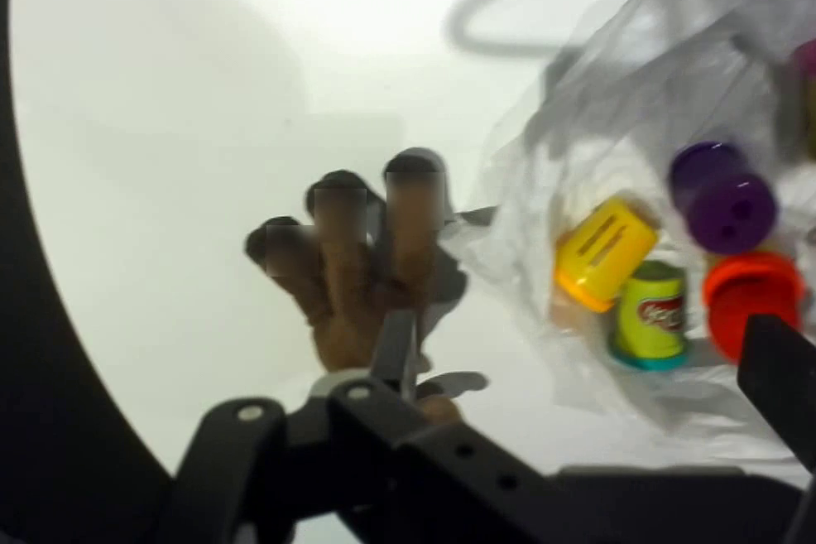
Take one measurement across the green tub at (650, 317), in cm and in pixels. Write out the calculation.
Actual size ≈ 4.2 cm
Edge pixels: (615, 315), (686, 315)
Size in the image = 686 − 615 = 71 px
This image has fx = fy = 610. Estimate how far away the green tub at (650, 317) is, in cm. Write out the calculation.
Distance from the camera = focal length × actual size ÷ size in the image = 610 × 4.2 ÷ 71 = 36.1 cm
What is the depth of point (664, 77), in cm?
32.4
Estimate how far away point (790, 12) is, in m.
0.306
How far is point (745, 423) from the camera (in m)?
0.340
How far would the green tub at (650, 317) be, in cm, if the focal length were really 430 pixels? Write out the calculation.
Distance from the camera = focal length × actual size ÷ size in the image = 430 × 4.2 ÷ 71 = 25.4 cm
